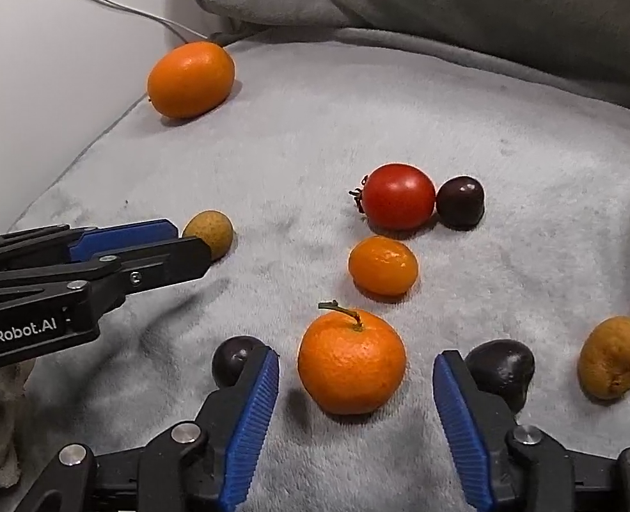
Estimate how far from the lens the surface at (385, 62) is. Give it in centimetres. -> About 28.4 cm
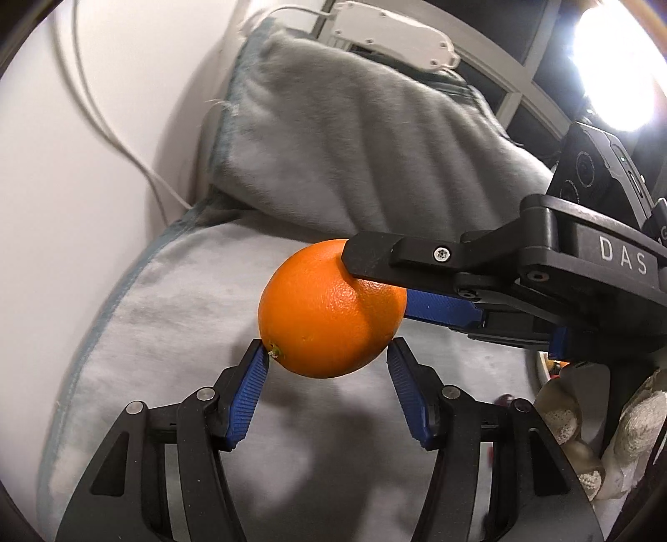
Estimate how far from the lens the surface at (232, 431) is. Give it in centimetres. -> About 6.3 cm
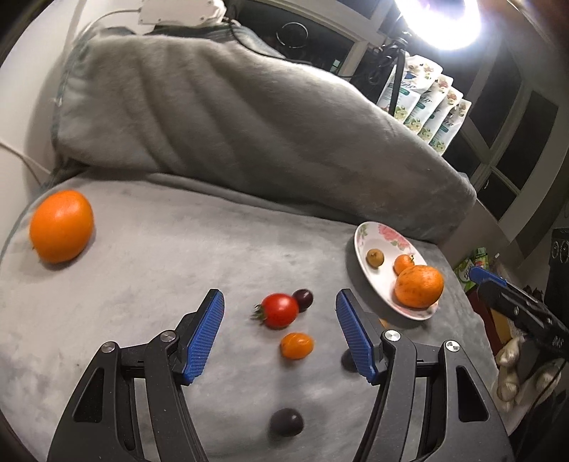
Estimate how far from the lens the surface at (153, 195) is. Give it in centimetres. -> About 23.8 cm
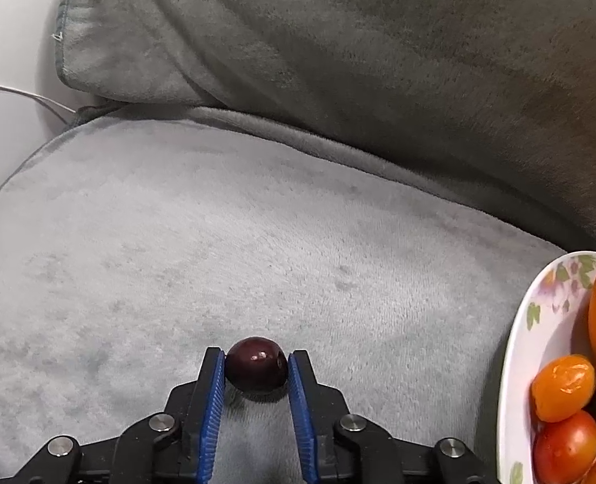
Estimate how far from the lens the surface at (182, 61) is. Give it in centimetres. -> About 24.5 cm
